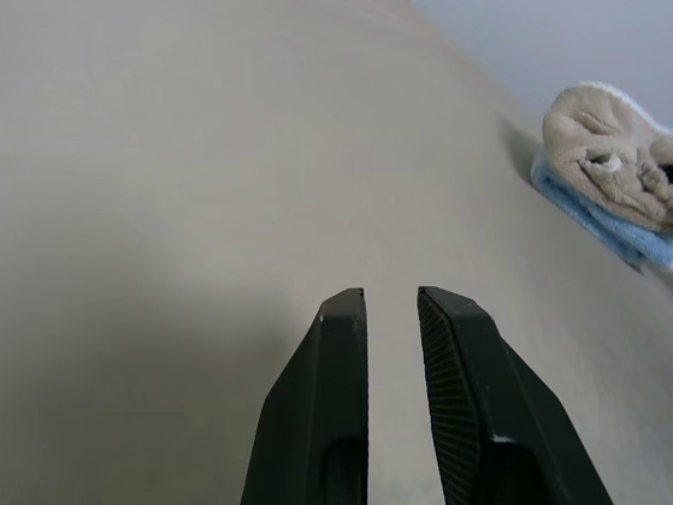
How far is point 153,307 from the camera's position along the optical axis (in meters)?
0.14

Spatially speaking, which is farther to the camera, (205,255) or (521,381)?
(205,255)

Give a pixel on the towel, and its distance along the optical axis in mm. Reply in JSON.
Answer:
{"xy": [612, 166], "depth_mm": 388}

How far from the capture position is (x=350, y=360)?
69 mm

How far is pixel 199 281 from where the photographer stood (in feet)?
0.51

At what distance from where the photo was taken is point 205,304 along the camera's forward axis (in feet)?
0.49

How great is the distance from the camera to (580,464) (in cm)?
5.9

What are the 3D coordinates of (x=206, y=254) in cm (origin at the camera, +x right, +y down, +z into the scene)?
(-4.5, 0.1, 16.5)

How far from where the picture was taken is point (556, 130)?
0.41 meters

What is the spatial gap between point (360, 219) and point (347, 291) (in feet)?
0.46

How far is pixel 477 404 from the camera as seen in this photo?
0.06 metres

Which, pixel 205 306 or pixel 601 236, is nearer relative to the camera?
pixel 205 306

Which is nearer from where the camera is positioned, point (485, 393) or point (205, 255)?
point (485, 393)

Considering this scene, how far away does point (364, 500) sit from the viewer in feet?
0.21

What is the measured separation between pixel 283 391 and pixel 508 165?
41.8 centimetres

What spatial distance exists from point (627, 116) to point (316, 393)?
438 millimetres

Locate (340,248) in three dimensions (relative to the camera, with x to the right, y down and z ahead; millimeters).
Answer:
(2, -2, 206)

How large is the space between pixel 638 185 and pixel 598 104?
77 mm
